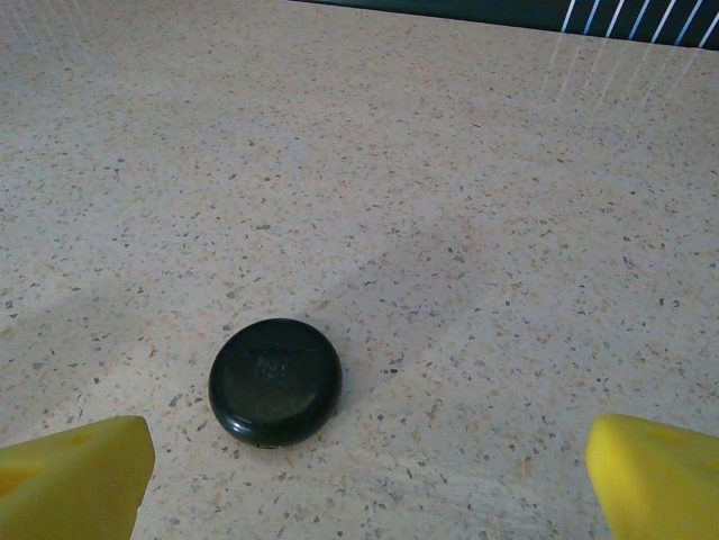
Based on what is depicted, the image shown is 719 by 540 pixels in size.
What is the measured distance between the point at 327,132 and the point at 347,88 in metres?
0.056

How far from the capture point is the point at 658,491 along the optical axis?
2.82 inches

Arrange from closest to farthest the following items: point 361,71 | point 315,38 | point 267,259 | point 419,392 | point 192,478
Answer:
point 192,478 → point 419,392 → point 267,259 → point 361,71 → point 315,38

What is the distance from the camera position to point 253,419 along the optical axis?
0.150 metres

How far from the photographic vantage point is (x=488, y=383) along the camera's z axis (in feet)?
0.583

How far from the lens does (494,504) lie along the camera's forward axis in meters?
0.150

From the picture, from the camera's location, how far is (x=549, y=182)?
25.4 cm

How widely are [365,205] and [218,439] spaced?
0.138 metres

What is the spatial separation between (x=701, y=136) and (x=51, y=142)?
16.47 inches

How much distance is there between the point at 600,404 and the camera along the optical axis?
17.2 centimetres

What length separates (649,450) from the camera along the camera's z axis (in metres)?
0.074

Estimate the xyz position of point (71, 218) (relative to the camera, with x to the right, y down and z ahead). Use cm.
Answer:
(-15.5, -3.0, 23.3)

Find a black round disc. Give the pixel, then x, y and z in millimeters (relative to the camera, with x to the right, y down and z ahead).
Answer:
[275, 383], at (-30, 38, 155)

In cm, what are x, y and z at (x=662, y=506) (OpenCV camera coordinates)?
(4.9, 3.8, 7.1)

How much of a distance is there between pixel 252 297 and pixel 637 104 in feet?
0.979

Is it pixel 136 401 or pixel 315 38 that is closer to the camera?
pixel 136 401

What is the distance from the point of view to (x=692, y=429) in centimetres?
16.7

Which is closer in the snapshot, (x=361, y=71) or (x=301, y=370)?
(x=301, y=370)
